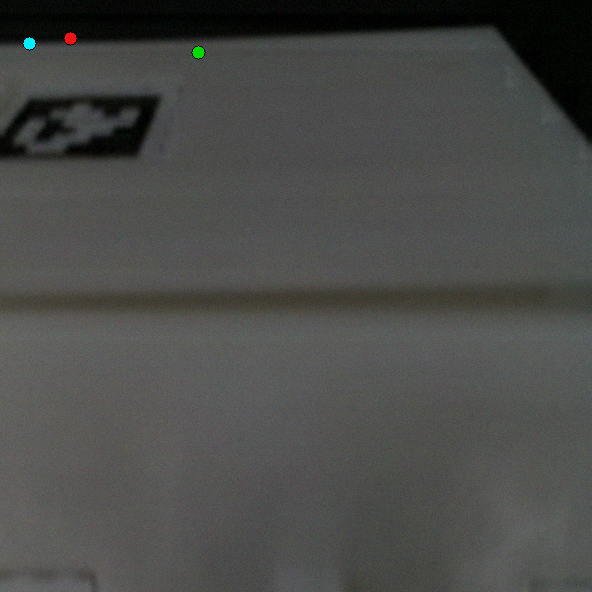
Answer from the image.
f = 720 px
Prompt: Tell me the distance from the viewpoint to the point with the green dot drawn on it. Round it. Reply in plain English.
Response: The camera sees the point with the green dot drawn on it at a depth of 12 cm.

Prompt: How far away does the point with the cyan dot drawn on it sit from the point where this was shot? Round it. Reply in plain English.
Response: From the lens, the point with the cyan dot drawn on it is about 12 cm away.

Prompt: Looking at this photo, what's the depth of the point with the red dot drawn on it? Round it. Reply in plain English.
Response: The camera depth at the point with the red dot drawn on it is 12 cm.

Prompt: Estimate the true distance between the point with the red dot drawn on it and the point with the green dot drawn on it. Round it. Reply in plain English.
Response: The estimated distance from the point with the green dot drawn on it to the point with the red dot drawn on it is 2 cm.

